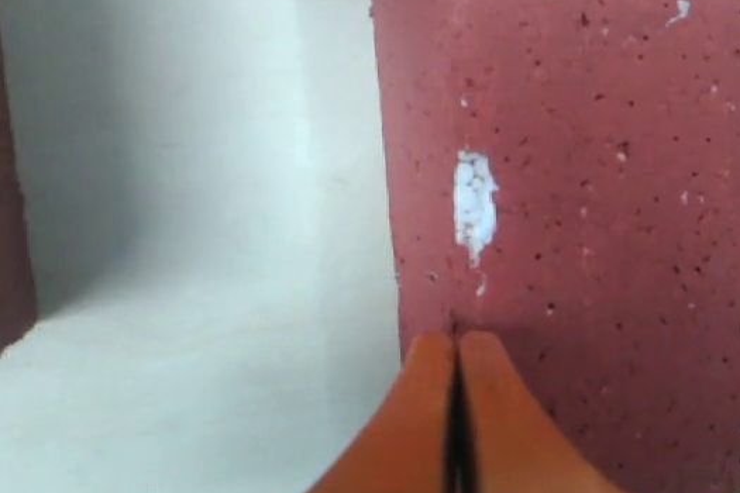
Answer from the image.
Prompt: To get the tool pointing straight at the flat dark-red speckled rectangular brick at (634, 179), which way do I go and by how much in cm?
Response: Right: 3.2 centimeters, up: 3.2 centimeters

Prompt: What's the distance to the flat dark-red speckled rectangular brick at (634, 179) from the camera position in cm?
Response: 12.5 centimeters

